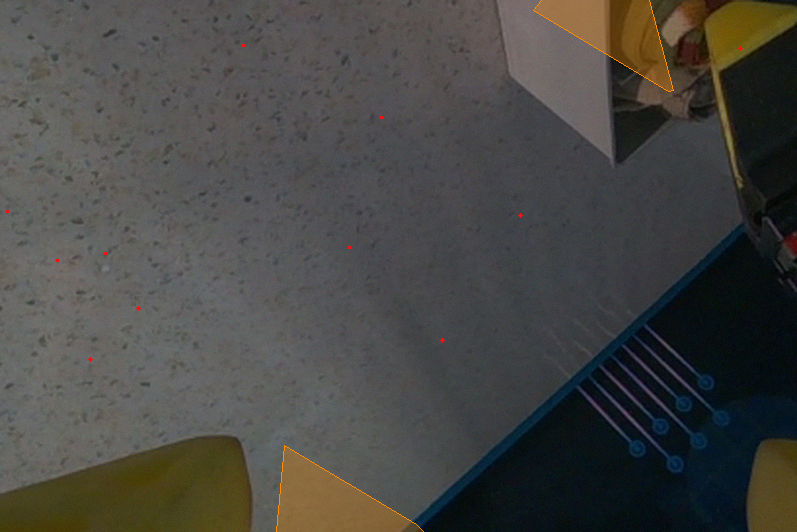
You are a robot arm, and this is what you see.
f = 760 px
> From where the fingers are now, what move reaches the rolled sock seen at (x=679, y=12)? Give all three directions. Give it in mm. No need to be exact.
right 67 mm / up 6 mm / forward 220 mm
